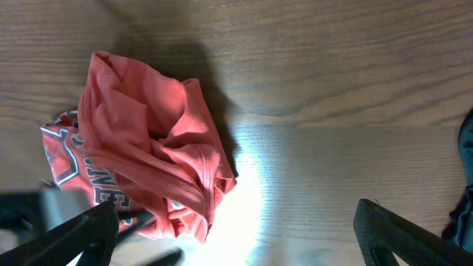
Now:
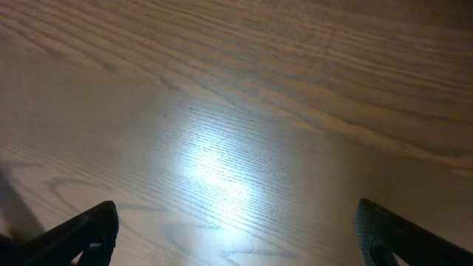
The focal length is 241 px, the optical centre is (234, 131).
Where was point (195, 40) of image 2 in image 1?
[48, 81]
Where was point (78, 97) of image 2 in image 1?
out of view
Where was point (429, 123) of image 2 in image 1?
[260, 91]
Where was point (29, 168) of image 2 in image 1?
out of view
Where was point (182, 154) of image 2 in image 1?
hidden
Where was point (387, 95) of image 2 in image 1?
[215, 78]
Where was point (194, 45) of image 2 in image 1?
[50, 86]
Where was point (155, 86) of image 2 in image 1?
[36, 130]
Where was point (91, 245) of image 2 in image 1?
on the gripper
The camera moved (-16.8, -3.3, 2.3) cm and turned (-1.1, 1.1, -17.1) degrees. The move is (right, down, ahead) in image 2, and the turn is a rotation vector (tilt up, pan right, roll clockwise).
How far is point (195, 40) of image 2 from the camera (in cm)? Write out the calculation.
Match in image 1: (48, 81)
Lens distortion: small
Without the rotation = (48, 81) rotated by (1.1, -1.1, 17.1) degrees = (64, 21)
Shift in x = 64 - 195 = -131 px
Pixels from centre = 64 - 234 = -170 px
Depth = (focal length * move right - pixels from centre * move ahead) / shift = (241 * (-16.8) - (-170) * 2.3) / (-131) = (-4048.8 - (-391)) / (-131) = -3657.8 / (-131) = 27.9 cm
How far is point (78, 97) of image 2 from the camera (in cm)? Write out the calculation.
Match in image 1: out of view, so can't triangulate
Depth ~ 33.1 cm
